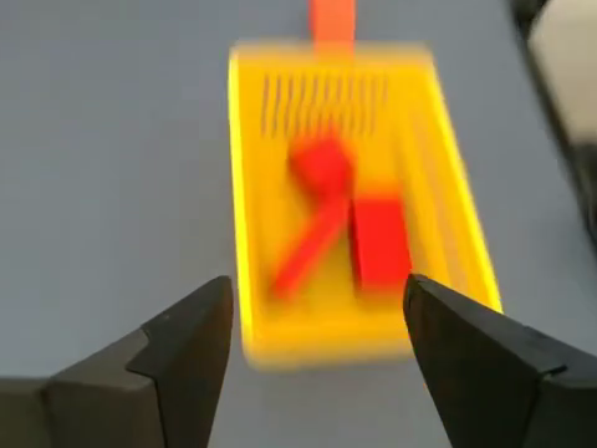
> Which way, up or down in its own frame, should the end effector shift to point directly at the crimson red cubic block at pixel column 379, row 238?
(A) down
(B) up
A
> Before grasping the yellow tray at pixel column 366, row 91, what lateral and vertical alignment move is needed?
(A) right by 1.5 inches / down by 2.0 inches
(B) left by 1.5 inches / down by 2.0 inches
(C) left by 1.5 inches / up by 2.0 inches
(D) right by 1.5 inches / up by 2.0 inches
D
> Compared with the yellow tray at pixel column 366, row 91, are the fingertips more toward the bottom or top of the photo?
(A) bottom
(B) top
A
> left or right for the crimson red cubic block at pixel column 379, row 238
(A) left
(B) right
B
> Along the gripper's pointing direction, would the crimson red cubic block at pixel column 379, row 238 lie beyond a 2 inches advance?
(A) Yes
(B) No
A
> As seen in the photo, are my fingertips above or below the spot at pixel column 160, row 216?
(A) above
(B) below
B
